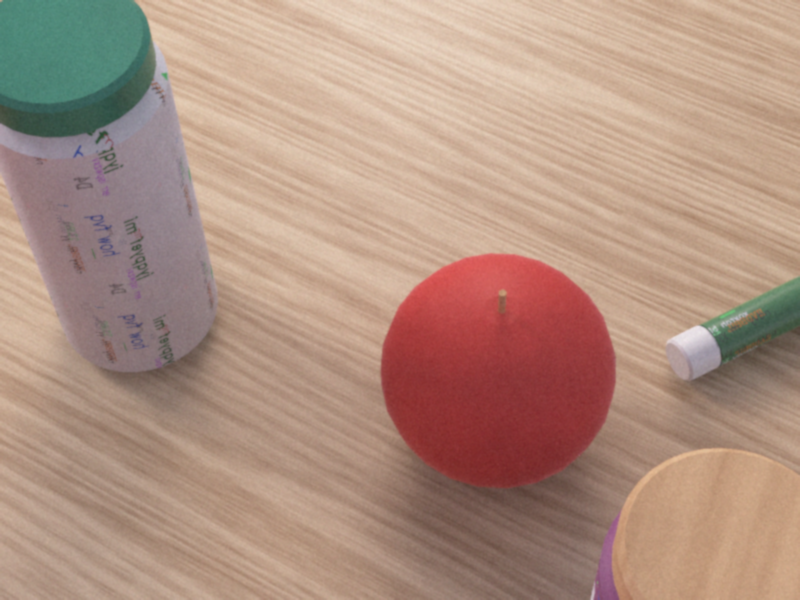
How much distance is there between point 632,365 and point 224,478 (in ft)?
0.516

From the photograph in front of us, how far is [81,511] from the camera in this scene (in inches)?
20.21

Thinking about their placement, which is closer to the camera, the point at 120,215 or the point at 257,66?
the point at 120,215

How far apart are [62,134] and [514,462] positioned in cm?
17.6

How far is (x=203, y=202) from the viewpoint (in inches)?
23.23

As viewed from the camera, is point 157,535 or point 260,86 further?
point 260,86

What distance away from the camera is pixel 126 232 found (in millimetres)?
471

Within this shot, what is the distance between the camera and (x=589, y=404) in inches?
18.57

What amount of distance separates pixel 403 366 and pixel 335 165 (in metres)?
0.149

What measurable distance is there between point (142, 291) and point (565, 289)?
145 millimetres

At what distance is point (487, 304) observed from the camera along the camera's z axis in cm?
46.9

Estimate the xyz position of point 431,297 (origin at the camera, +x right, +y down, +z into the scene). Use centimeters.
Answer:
(1.0, -0.1, 47.9)

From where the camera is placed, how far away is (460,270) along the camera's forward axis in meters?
0.484

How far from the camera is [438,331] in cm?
46.9

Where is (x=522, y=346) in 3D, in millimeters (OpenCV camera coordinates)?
(39, 15, 462)

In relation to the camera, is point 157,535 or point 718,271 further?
point 718,271

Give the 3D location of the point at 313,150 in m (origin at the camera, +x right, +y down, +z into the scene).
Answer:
(-0.036, -0.063, 0.604)

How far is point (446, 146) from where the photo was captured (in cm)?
60.4

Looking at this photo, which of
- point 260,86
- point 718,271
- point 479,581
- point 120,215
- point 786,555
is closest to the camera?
point 786,555

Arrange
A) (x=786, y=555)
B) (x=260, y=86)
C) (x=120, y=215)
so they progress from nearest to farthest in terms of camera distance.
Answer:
(x=786, y=555) < (x=120, y=215) < (x=260, y=86)

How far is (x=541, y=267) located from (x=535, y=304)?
0.021 m

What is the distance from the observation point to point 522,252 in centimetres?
57.3

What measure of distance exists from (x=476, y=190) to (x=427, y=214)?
23 millimetres
